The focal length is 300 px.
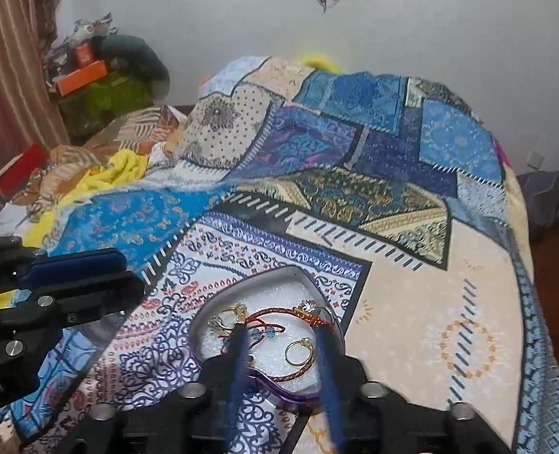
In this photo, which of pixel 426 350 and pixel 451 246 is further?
pixel 451 246

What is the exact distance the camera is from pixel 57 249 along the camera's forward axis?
0.30m

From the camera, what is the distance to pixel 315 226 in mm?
285

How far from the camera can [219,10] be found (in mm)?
1226

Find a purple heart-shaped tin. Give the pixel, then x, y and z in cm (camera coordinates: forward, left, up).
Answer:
(282, 388), at (14.9, -0.2, -8.9)

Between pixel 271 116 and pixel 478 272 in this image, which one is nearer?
pixel 478 272

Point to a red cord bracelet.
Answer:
(282,314)

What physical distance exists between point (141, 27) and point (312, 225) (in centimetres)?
185.7

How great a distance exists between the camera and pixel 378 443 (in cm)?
5.5

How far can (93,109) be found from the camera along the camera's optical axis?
4.316 ft

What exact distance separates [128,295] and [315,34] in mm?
1460

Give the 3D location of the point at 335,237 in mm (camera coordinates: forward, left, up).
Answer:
(276, -52, -9)

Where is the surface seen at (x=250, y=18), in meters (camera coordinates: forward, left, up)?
(1.224, 0.140, 1.053)

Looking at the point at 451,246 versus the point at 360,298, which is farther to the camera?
the point at 451,246

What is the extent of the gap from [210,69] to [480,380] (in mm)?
1743

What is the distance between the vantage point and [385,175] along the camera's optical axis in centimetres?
50.1

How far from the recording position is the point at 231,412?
0.219 feet

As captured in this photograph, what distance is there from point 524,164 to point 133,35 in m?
2.36

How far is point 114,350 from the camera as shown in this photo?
20.3cm
